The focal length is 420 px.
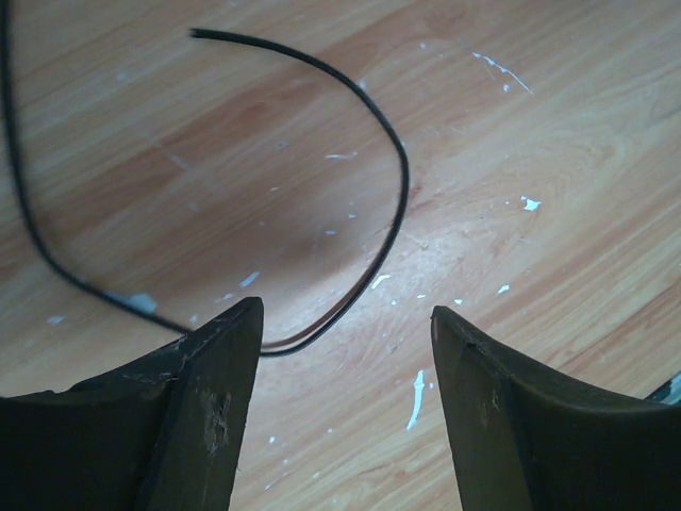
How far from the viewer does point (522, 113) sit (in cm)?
18.6

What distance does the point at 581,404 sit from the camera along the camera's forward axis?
64mm

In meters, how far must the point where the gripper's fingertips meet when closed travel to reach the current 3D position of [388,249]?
0.043

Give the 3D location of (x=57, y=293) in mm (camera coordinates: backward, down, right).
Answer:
(-146, 12, -103)

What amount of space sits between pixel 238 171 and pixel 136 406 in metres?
0.107

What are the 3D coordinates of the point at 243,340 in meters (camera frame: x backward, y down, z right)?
(-0.124, 0.024, -0.031)

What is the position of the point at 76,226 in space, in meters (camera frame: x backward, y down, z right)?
(-0.143, -0.011, -0.094)

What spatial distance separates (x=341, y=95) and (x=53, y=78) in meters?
0.095

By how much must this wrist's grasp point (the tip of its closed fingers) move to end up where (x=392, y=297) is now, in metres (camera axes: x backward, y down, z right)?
(-0.041, -0.001, 0.021)

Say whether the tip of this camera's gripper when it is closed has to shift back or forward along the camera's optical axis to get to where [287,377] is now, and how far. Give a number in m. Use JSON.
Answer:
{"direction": "forward", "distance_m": 0.035}

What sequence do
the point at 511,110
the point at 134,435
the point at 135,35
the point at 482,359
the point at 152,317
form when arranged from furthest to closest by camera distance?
the point at 511,110 → the point at 152,317 → the point at 135,35 → the point at 482,359 → the point at 134,435

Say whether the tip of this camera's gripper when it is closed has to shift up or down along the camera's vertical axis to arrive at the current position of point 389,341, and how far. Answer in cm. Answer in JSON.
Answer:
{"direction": "down", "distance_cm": 2.0}

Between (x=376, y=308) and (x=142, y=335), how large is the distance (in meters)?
0.097

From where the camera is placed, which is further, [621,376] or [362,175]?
[621,376]

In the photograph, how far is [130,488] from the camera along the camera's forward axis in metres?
0.066

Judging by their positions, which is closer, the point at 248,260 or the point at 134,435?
the point at 134,435

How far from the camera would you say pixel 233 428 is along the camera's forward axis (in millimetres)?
115

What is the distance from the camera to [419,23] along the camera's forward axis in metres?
0.161

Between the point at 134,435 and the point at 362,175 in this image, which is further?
the point at 362,175

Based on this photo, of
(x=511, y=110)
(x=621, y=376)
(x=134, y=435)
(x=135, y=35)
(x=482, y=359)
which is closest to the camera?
(x=134, y=435)

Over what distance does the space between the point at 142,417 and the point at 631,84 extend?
245 mm

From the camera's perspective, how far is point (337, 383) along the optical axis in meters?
0.193

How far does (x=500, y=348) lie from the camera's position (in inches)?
3.96

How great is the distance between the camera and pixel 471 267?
0.655 ft

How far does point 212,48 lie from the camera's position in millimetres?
141

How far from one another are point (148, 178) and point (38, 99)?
3.9 centimetres

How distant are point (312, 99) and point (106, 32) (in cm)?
6.9
